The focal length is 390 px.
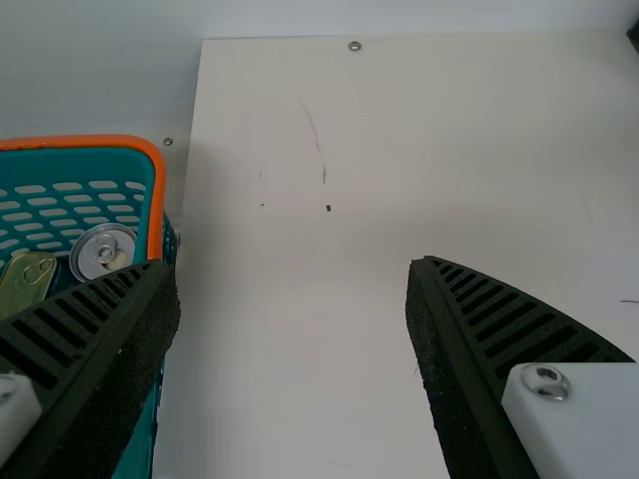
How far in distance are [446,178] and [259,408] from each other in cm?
25.0

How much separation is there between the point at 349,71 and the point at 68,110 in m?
0.376

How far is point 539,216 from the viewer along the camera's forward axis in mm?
344

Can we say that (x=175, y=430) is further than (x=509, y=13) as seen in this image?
No

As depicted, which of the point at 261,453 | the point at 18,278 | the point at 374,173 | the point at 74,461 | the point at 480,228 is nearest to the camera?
the point at 74,461

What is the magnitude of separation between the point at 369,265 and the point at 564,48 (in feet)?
1.146

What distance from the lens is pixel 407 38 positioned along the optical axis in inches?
17.21

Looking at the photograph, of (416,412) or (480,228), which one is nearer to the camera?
(416,412)

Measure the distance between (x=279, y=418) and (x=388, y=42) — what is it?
1.295 ft

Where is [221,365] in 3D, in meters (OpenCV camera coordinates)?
(-0.072, 0.093, 0.289)

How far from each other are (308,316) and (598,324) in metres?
0.226

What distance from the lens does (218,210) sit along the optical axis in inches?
13.54

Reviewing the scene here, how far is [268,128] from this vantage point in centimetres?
38.3

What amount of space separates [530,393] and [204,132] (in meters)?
0.372

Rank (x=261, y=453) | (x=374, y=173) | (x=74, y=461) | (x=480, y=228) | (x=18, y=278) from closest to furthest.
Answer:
(x=74, y=461)
(x=261, y=453)
(x=480, y=228)
(x=374, y=173)
(x=18, y=278)

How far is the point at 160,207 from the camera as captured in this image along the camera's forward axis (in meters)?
0.273

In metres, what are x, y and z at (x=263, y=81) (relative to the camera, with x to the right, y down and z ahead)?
(-0.059, -0.166, 0.409)

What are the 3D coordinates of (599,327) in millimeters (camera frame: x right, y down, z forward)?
(218, 69, 304)

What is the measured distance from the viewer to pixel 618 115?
395 mm

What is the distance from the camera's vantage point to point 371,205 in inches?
13.66

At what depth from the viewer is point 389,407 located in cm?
27.9

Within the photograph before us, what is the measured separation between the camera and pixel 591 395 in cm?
6.1

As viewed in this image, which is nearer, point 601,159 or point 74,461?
point 74,461
